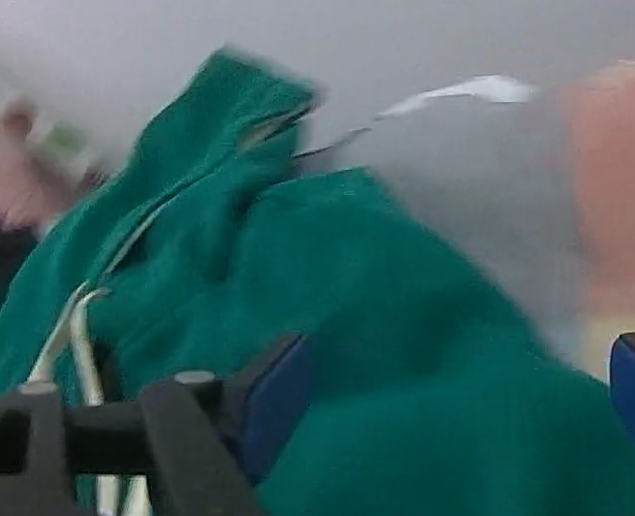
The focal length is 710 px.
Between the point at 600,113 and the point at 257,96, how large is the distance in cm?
32.4

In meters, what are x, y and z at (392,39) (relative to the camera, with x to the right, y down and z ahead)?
(0.148, -0.452, 1.447)

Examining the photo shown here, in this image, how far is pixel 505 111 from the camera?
380 millimetres

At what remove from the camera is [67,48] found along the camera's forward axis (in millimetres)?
1675

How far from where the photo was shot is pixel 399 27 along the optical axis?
1.43 meters

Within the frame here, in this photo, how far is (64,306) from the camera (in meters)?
0.46

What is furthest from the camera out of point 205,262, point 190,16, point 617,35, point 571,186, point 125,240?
point 190,16

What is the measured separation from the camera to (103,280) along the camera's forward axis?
437 mm

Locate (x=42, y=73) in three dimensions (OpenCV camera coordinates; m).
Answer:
(-0.730, -0.452, 1.744)

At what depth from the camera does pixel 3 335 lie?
47.4 cm

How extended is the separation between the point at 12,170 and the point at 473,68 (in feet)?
3.52

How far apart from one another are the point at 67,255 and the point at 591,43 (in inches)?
46.56

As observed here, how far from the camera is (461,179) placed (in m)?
0.38

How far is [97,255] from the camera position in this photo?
48.8 centimetres

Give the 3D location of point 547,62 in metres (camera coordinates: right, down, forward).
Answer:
(0.465, -0.399, 1.387)

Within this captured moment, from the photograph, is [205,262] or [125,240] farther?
[125,240]

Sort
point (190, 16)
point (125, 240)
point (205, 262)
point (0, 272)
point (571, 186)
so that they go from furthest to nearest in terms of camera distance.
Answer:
1. point (190, 16)
2. point (0, 272)
3. point (125, 240)
4. point (205, 262)
5. point (571, 186)

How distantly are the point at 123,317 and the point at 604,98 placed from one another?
28.4cm

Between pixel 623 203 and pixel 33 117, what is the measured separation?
1.73 m

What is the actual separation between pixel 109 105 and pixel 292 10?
57.0 cm

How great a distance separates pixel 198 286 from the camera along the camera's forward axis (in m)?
0.39

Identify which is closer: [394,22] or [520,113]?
[520,113]
